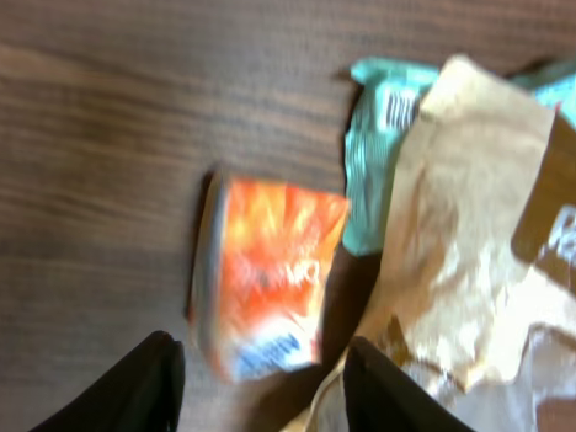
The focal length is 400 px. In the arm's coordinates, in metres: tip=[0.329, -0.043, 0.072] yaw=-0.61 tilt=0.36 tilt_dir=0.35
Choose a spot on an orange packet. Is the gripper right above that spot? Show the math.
Orange packet: at (272, 225)
Spot straight below the gripper: (228, 282)
Error right in the picture ≈ 0.016 m
Error up in the picture ≈ 0.021 m
Picture right, in the arm's axes = (cos(yaw), sin(yaw)) = (cos(-0.61), sin(-0.61)) = (0.820, -0.573)
Picture up, in the arm's axes = (-sin(yaw), cos(yaw)) = (0.573, 0.820)
Move = error right × picture right + error up × picture up = 0.016 × (0.820, -0.573) + 0.021 × (0.573, 0.820) = (0.025, 0.008) m
New position = tip + move = (0.329, -0.043) + (0.025, 0.008) = (0.354, -0.035) m
Length of the move = √(0.025² + 0.008²) = 0.026 m
Lined up (within 0.02 m)? 0.026 ≥ 0.02, so no
